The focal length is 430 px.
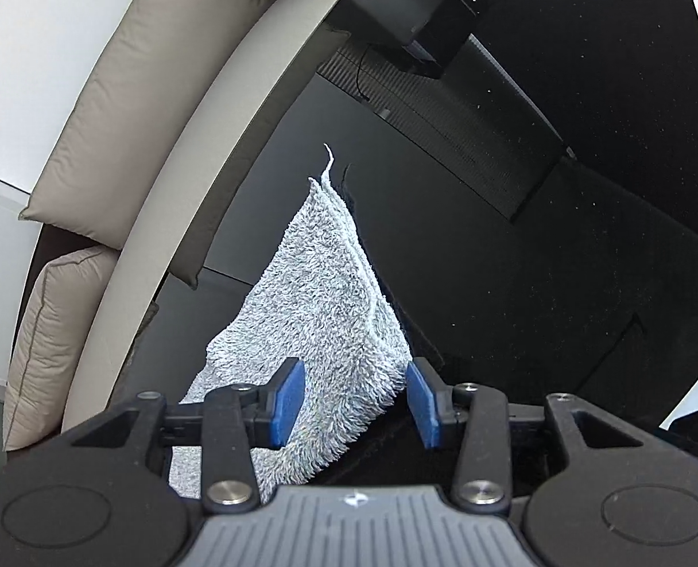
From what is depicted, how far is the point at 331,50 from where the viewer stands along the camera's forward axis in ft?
1.21

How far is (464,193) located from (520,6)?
0.13m

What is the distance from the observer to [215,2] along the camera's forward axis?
0.89 m

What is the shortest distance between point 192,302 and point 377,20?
322mm

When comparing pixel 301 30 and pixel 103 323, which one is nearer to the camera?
pixel 301 30

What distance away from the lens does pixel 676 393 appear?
0.321ft

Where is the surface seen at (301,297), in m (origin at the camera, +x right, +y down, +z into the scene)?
(-0.026, 0.007, 0.227)

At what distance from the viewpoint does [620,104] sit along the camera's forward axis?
0.453 feet

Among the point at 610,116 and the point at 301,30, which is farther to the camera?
the point at 301,30

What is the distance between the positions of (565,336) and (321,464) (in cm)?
11.3

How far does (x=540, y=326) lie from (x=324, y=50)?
358 millimetres

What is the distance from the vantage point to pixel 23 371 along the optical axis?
114.4 centimetres

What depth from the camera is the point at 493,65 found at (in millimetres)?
201

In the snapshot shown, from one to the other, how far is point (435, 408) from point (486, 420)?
1.9cm

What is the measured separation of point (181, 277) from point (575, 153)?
428 mm

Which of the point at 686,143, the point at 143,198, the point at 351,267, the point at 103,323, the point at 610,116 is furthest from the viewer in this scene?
the point at 143,198

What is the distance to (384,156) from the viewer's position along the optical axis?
246mm

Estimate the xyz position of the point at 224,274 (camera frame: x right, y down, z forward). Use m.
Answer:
(-0.111, -0.008, 0.369)

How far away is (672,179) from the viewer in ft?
0.38

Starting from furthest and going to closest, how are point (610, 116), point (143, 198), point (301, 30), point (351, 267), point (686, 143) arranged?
point (143, 198), point (301, 30), point (351, 267), point (610, 116), point (686, 143)

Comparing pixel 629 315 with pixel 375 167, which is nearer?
pixel 629 315

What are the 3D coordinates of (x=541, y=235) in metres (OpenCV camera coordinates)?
(0.075, -0.018, 0.153)

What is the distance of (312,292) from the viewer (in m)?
0.22
